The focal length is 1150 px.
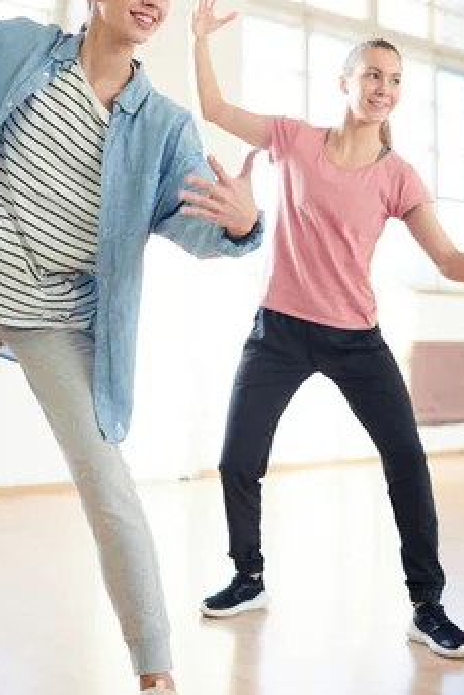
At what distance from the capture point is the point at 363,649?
2.55 metres

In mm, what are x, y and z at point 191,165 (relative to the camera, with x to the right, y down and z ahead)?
(-66, -298, 1871)

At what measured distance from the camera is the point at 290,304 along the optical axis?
2.71 m

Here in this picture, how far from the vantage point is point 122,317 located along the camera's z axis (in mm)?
1885

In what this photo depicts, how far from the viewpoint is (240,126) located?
2766mm

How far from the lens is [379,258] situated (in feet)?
21.8

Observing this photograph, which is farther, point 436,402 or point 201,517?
point 436,402

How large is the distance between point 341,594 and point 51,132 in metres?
1.66

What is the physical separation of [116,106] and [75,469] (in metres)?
0.60

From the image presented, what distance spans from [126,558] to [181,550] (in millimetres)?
1844

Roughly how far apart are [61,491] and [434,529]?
2506 millimetres

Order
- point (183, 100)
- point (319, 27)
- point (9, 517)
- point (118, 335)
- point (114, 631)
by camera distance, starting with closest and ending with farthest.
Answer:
point (118, 335) → point (114, 631) → point (9, 517) → point (183, 100) → point (319, 27)

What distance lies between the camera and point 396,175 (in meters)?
2.72

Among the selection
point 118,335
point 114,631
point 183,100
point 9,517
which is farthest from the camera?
point 183,100

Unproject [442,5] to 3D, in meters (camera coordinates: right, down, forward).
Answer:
(1.33, -2.16, 7.23)

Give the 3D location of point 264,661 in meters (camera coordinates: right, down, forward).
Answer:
(0.06, 0.64, 2.42)

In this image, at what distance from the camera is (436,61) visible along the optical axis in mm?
7194

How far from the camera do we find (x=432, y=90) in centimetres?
718

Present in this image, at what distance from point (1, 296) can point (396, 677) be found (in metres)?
1.11

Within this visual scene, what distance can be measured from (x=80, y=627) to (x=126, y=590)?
2.68 feet

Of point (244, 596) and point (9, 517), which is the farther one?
point (9, 517)

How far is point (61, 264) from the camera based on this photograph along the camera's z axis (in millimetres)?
1905

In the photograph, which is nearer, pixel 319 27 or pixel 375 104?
pixel 375 104
